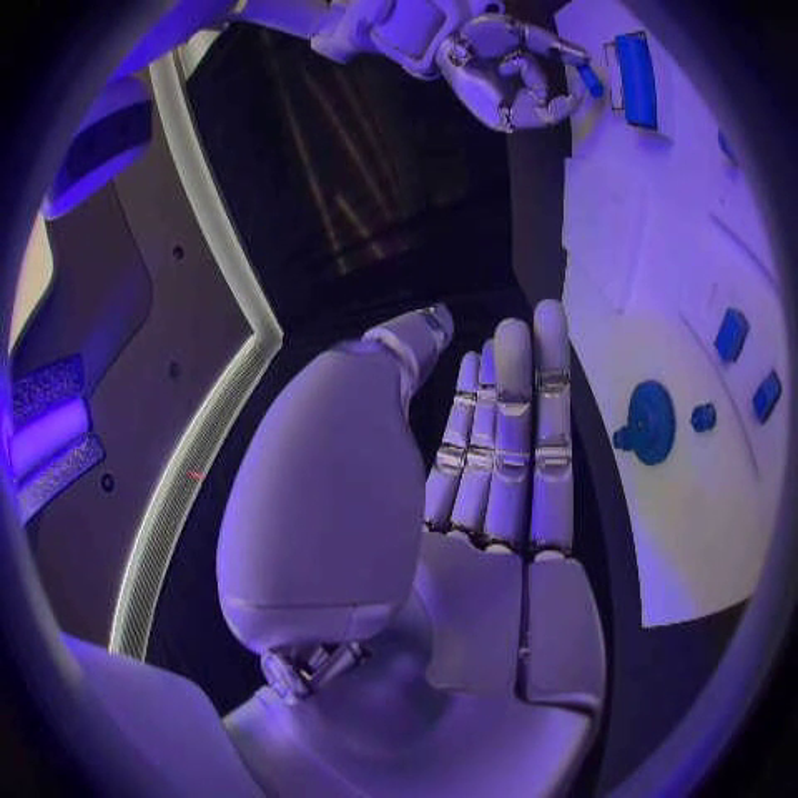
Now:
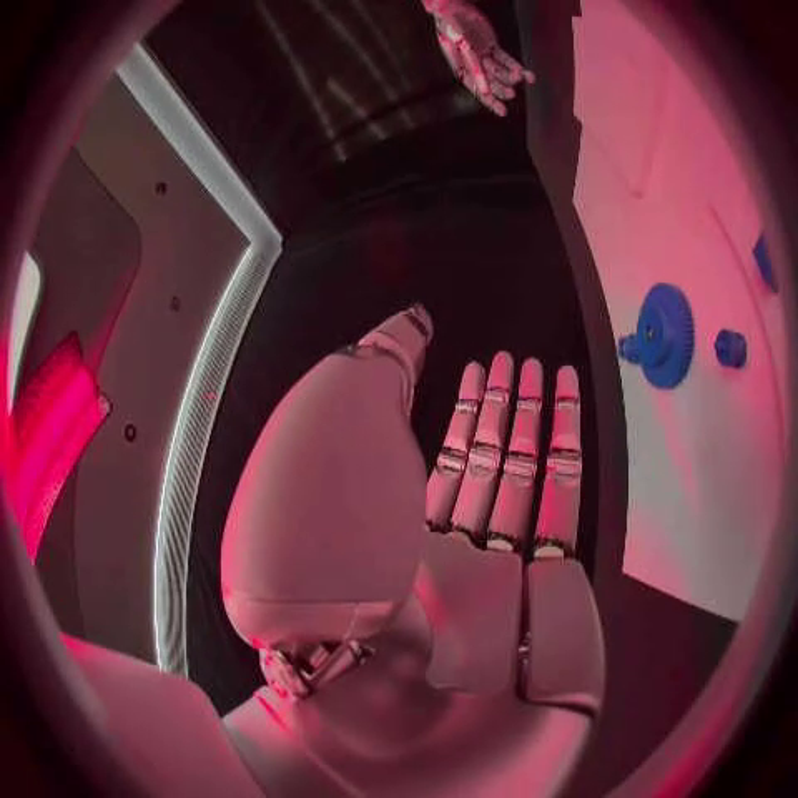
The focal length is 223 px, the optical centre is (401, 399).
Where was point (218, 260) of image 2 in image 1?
[221, 340]
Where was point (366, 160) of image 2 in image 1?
[368, 274]
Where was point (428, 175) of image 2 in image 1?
[423, 293]
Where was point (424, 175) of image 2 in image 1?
[420, 293]
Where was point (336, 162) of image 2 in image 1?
[339, 274]
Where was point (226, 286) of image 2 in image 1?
[225, 368]
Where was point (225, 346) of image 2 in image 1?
[215, 427]
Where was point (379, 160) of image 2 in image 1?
[380, 276]
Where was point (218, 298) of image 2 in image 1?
[215, 377]
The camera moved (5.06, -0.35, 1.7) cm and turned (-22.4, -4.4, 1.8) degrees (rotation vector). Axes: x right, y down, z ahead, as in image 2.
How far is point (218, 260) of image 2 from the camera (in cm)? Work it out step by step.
Same point in image 1: (221, 340)
Lens distortion: too large to triangulate
Depth by eye ≈ 101.4 cm
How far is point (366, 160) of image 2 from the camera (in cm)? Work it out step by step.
Same point in image 1: (368, 274)
Lens distortion: too large to triangulate
Depth by eye ≈ 92.9 cm
